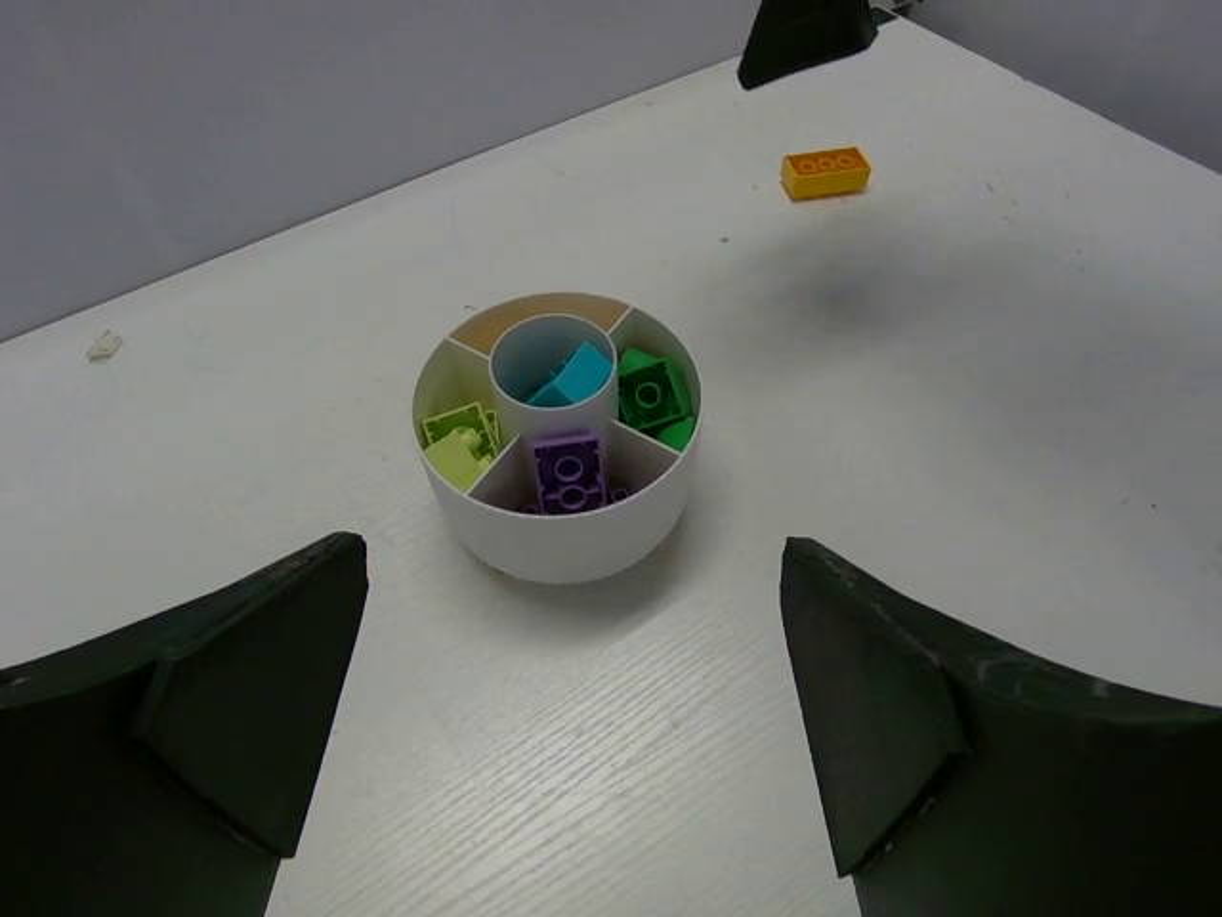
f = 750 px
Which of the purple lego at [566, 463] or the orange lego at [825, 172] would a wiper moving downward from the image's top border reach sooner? the orange lego
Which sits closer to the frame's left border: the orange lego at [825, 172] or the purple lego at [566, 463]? the purple lego
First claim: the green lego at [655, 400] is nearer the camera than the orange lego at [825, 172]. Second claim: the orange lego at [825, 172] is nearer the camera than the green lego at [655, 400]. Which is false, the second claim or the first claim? the second claim
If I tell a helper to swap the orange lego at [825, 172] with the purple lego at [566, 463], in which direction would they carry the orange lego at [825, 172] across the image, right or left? left
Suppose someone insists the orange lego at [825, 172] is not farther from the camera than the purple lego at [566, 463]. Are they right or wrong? wrong
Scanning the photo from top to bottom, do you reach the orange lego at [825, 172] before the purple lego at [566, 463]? yes
